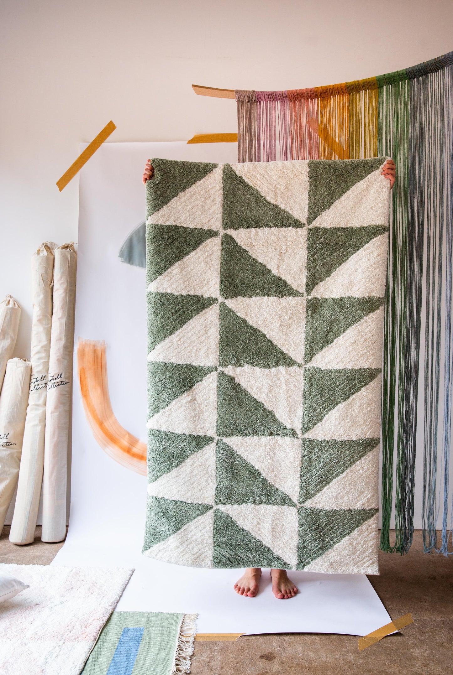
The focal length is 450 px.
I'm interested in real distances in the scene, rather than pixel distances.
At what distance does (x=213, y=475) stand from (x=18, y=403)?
1.03 m

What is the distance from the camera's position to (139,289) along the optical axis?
6.56ft

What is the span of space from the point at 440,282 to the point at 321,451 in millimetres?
780

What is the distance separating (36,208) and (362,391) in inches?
64.7

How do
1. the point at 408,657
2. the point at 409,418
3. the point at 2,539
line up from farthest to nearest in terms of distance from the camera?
1. the point at 2,539
2. the point at 409,418
3. the point at 408,657

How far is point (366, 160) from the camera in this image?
1.40 m

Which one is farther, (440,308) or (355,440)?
(440,308)

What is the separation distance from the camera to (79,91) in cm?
202

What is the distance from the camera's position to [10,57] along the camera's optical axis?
2.03m

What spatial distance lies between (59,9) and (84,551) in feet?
7.67

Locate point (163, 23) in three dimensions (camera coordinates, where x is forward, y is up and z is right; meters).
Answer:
(1.99, 1.39, -0.28)

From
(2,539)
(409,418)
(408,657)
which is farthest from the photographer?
(2,539)

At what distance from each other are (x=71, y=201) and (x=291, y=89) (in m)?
1.10

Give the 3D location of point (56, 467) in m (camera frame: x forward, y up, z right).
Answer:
(1.94, -0.56, -0.73)

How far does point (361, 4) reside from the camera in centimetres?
194

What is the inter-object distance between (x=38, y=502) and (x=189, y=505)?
0.89 meters

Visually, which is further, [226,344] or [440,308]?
[440,308]

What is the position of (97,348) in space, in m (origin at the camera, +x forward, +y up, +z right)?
(2.00, -0.05, -0.57)

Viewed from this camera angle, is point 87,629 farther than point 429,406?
No

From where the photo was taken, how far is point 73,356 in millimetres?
2010

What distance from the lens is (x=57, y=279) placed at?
2006 mm

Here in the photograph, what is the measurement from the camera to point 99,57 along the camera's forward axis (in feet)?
6.60

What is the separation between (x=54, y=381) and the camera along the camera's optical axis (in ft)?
6.46
